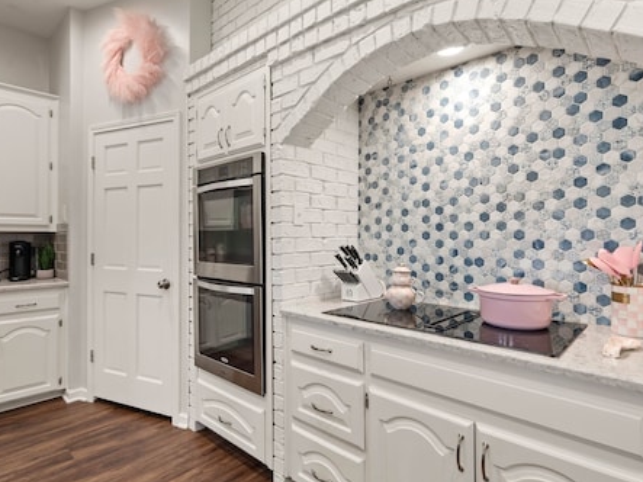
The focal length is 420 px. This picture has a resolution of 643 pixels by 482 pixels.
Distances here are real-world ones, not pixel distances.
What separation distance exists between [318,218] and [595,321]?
1.32m

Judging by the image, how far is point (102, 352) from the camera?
9.89 ft

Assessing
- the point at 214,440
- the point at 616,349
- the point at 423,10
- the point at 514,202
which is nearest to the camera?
the point at 616,349

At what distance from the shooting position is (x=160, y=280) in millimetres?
2752

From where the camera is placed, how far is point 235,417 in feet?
7.48

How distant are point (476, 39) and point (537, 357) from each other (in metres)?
1.10

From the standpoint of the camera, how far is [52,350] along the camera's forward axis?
3.03 metres

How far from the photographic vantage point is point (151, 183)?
279 centimetres

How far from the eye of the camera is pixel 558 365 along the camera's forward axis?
3.76 feet

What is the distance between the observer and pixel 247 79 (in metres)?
2.19

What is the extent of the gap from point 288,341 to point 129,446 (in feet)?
4.18

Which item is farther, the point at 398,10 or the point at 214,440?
the point at 214,440

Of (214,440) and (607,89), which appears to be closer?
(607,89)

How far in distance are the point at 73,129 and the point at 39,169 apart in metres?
0.42

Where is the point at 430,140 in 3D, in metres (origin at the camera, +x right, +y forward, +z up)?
(0.56, 2.19, 0.53)

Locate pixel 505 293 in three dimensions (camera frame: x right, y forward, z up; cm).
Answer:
(68, 157, -20)

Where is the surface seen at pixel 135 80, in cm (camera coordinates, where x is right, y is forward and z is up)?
(-126, 278, 109)

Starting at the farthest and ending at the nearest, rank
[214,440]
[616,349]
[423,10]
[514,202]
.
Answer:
[214,440] → [514,202] → [423,10] → [616,349]

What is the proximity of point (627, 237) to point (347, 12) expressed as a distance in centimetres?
142

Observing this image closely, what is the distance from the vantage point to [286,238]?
2.07m

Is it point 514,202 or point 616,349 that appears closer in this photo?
point 616,349

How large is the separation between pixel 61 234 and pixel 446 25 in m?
3.16

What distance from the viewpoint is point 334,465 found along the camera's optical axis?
1780 millimetres
